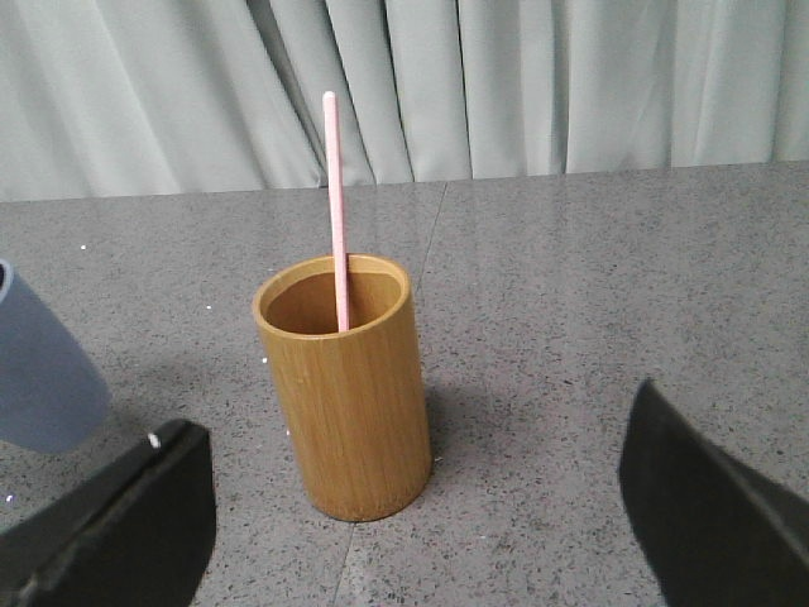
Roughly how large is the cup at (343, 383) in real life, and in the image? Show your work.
True size ≈ 15.0 cm
Endpoints: (326, 257), (362, 520)
Size in the image = sqrt((362 - 326)^2 + (520 - 257)^2) = 265 px
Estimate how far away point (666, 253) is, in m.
0.555
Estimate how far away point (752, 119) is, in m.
0.659
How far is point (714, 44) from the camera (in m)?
0.624
